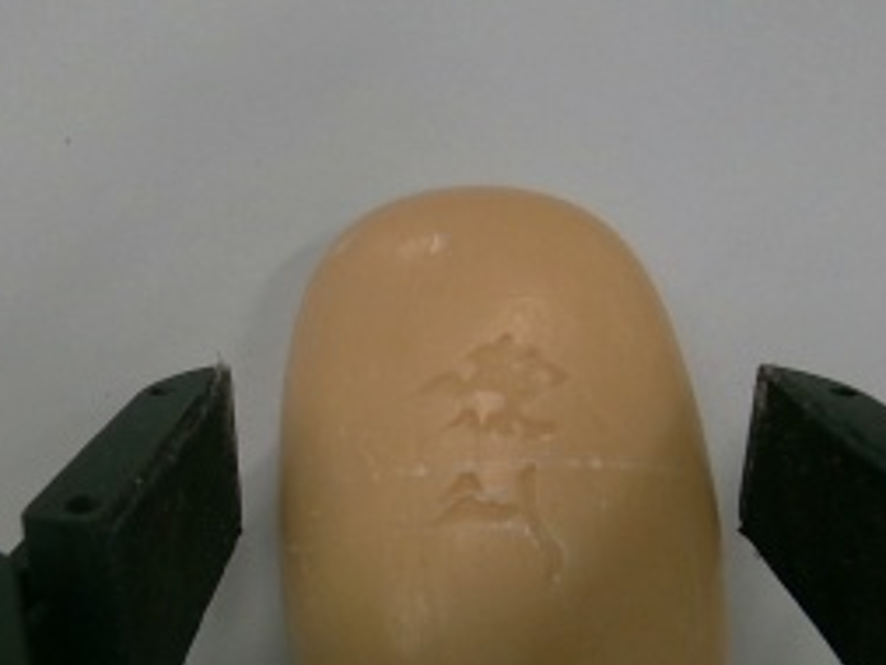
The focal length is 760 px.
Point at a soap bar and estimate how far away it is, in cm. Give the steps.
Pixel: (499, 526)
Edge pixels: (281, 490), (712, 490)
Apparent size = 712 - 281 = 431 px
Physical size ≈ 5.0 cm
Depth = focal length × physical size / apparent size = 760 × 5.0 / 431 = 8.8 cm
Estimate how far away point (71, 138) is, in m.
0.143
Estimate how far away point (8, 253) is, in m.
0.133
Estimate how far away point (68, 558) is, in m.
0.065
